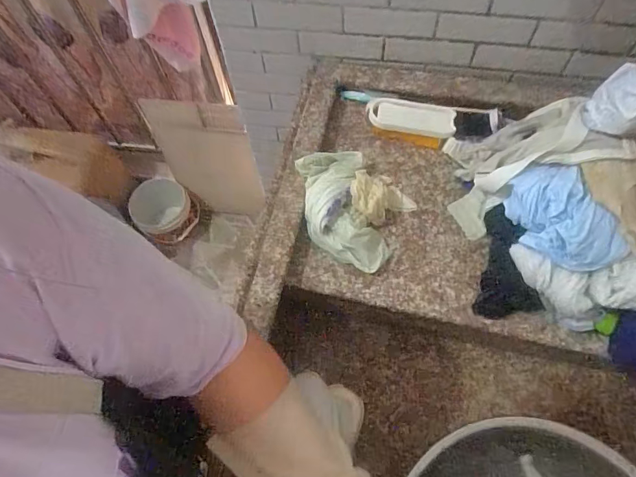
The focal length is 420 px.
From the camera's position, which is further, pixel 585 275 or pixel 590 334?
pixel 590 334

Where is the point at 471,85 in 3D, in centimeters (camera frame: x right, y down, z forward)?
(27.2, -27.1, 75.2)

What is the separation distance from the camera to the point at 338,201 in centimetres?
60.8

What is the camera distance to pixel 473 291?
2.047 ft

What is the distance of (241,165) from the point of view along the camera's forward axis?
1409mm

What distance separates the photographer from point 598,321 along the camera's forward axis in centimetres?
59.6

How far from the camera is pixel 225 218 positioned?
5.346ft

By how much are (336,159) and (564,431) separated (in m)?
0.482

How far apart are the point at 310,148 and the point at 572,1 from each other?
1.430ft

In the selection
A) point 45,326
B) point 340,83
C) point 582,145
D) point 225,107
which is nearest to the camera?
point 45,326

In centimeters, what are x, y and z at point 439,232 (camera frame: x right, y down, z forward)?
(19.2, -0.9, 67.1)

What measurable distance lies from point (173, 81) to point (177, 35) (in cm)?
29.8

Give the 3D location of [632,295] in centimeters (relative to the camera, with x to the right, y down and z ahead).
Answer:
(39.2, 7.1, 52.6)

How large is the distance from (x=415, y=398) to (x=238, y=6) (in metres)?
0.720

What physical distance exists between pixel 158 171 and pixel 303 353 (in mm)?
1034

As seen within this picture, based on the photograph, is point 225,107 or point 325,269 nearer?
point 325,269

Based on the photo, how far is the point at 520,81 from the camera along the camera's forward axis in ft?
2.457

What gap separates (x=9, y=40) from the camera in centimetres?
115.9

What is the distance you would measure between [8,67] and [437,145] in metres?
1.259

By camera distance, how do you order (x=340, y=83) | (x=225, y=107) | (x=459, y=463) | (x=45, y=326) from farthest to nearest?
(x=225, y=107) > (x=340, y=83) > (x=459, y=463) > (x=45, y=326)

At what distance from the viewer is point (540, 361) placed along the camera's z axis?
692 millimetres

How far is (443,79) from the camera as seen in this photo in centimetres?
75.2

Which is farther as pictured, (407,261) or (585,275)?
(407,261)
